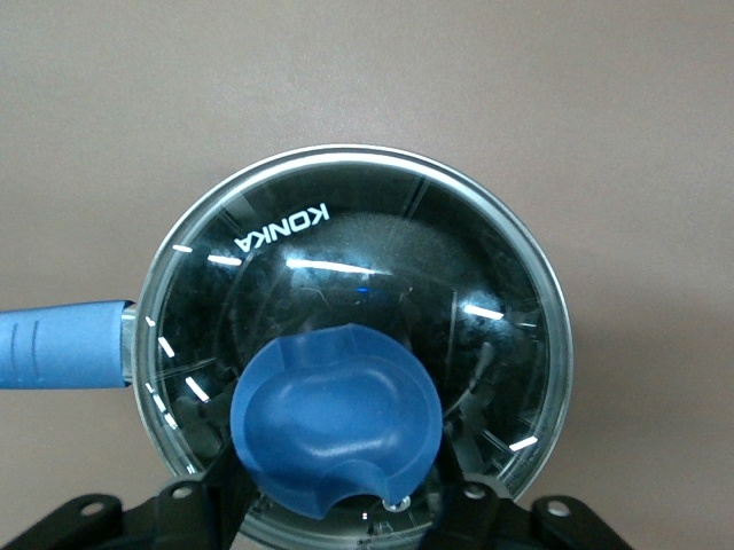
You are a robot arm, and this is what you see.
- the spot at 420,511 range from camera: 6.4 in.
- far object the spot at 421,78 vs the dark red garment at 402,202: Not found.
